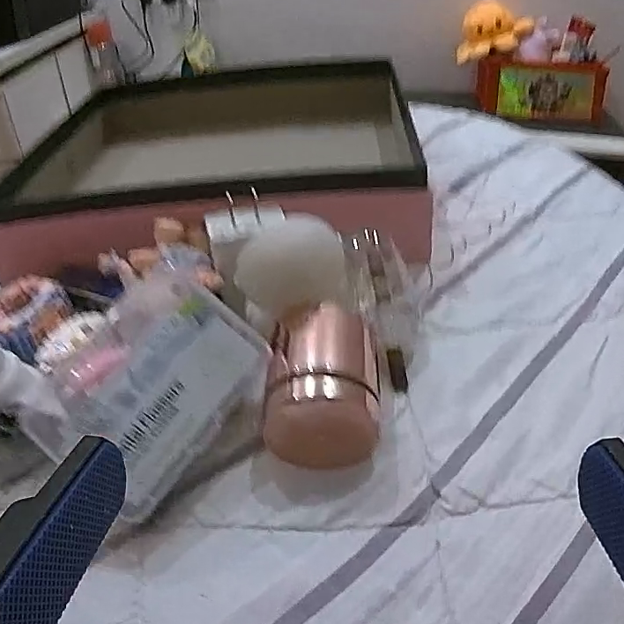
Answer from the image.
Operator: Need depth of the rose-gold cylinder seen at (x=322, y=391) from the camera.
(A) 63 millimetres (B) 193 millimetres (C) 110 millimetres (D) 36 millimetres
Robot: (B) 193 millimetres
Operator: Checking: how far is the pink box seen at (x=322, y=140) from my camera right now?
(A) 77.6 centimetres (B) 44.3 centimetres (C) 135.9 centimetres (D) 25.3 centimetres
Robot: (B) 44.3 centimetres
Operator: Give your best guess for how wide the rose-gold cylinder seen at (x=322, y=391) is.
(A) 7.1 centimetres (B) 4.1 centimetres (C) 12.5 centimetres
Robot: (B) 4.1 centimetres
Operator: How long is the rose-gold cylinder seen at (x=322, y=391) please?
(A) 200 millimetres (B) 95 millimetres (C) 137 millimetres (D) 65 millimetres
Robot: (D) 65 millimetres
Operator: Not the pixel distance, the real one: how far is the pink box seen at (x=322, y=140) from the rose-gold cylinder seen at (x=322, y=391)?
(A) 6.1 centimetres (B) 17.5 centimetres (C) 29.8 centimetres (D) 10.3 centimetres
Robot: (C) 29.8 centimetres
